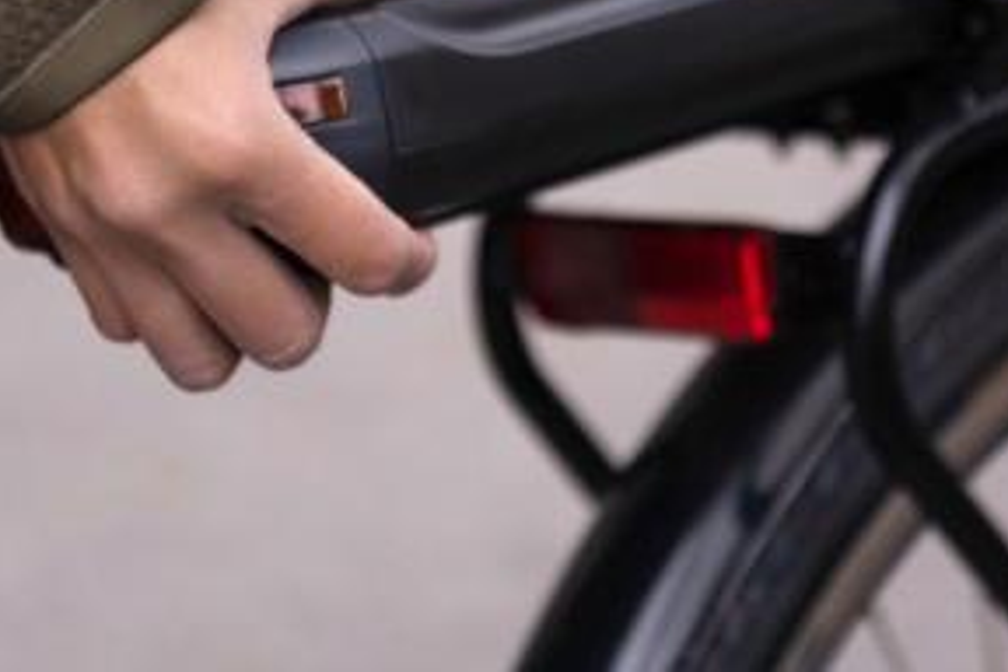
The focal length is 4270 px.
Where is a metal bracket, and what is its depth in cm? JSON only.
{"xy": [530, 369], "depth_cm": 151.8}
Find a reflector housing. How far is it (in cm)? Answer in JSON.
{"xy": [652, 278], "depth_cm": 145.4}
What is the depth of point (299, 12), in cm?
126.0
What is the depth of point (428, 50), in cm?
127.2
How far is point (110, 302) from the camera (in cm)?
125.6
